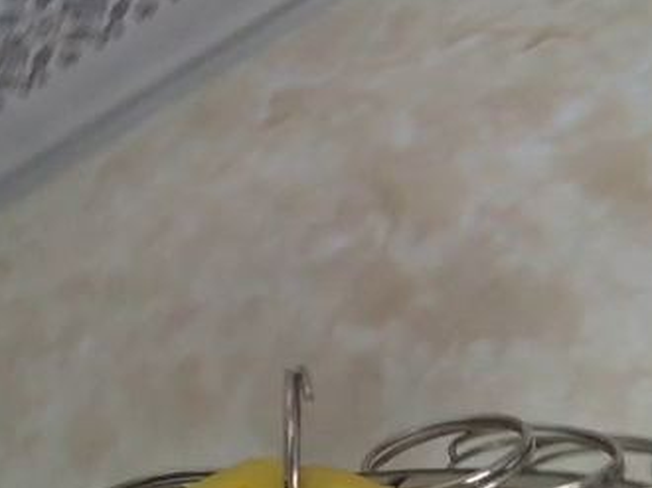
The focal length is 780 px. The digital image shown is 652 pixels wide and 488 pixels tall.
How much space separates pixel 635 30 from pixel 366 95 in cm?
15.2

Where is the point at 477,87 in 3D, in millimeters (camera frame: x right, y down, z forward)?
(85, -89, 444)

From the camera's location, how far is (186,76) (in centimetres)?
52.0

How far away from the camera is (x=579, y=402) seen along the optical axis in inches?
13.71

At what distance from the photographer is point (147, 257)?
0.458 m

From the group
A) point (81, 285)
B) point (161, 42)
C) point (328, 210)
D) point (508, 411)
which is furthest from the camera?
point (161, 42)

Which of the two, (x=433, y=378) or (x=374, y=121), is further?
(x=374, y=121)

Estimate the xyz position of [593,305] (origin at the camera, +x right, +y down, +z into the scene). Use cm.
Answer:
(12.4, 2.8, 36.6)

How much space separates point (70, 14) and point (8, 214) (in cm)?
13.9

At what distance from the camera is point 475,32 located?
46.3 cm

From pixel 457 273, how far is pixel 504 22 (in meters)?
0.164

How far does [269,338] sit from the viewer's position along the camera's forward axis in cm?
40.8

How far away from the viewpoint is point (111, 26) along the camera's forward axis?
498 mm

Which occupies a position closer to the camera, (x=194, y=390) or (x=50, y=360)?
(x=194, y=390)

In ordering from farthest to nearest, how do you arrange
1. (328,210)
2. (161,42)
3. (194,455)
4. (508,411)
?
(161,42) > (328,210) > (194,455) > (508,411)

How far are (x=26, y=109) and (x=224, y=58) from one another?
5.46 inches

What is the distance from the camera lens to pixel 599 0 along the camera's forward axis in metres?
0.447

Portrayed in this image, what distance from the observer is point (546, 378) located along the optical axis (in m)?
0.357

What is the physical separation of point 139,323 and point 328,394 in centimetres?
12.3

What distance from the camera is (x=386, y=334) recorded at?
39.0 cm

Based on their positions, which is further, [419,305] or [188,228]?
[188,228]

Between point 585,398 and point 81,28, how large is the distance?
36.8cm

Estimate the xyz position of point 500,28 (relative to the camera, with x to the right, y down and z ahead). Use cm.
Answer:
(10.3, -12.7, 45.9)
